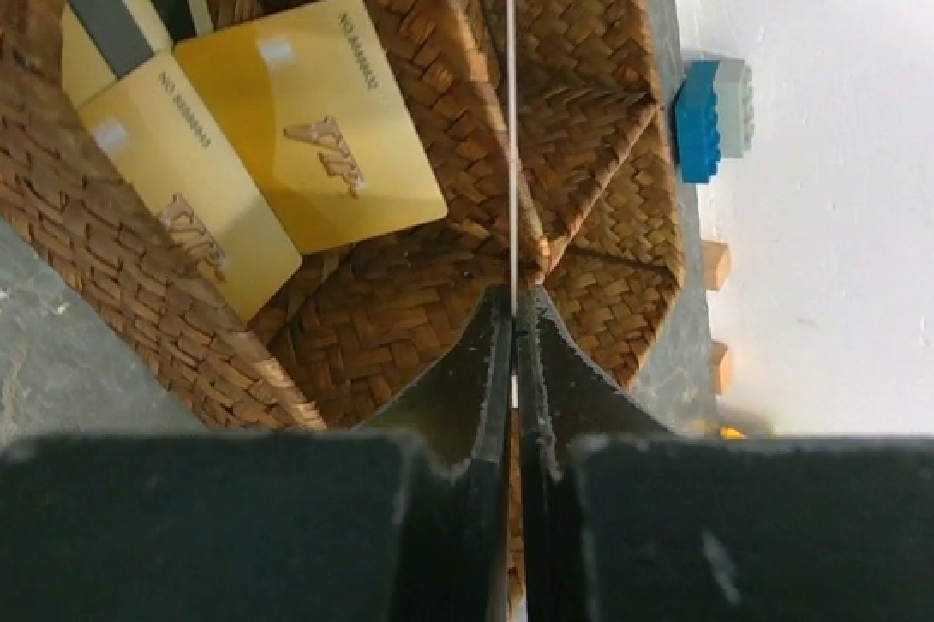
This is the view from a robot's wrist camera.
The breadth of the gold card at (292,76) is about 0.052 metres.
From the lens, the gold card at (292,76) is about 0.209 metres away.
